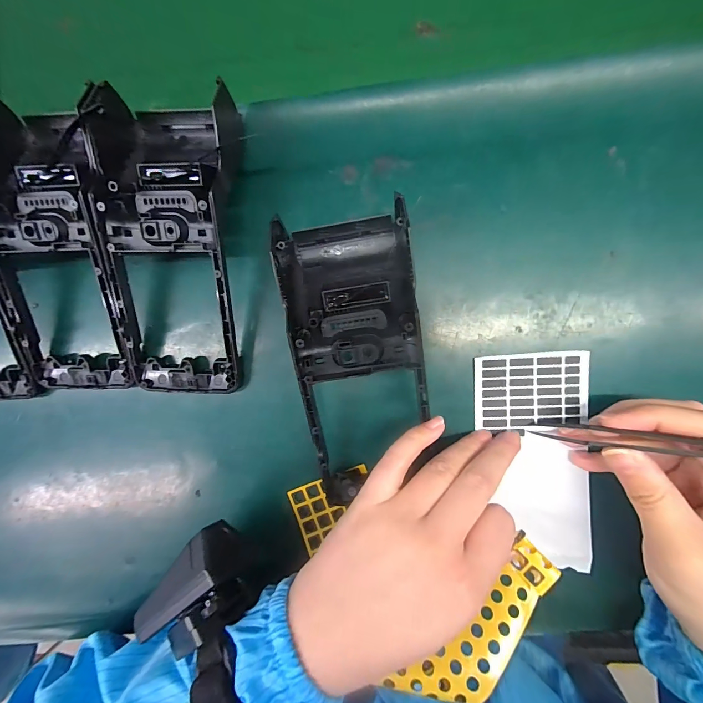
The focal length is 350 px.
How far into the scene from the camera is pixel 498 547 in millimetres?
176

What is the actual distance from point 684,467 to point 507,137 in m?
0.215

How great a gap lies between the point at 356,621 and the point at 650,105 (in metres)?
0.332

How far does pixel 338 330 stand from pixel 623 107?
0.217 m

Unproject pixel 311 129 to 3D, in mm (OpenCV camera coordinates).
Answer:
(-25, -143, 223)

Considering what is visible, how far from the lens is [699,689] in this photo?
174mm

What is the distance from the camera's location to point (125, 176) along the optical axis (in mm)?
216

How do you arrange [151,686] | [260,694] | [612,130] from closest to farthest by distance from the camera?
[260,694], [151,686], [612,130]

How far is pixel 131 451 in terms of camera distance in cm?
25.0

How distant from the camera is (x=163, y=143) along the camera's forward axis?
0.233 meters

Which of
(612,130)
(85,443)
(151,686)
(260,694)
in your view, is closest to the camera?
(260,694)

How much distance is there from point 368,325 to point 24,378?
0.797 feet

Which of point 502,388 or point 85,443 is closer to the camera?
point 502,388

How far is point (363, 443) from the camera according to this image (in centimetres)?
23.4

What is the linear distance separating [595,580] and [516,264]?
0.764ft

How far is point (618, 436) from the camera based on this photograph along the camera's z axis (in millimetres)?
198

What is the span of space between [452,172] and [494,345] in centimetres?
11.3

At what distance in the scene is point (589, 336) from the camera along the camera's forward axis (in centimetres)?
22.0

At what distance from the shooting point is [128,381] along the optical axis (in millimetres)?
236

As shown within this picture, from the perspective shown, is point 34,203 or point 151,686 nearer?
point 151,686

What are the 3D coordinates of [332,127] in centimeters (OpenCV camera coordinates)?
(-1.2, -14.4, 22.3)

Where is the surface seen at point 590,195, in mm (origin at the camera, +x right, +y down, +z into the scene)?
(147, -96, 215)

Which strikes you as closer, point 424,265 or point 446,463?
point 446,463
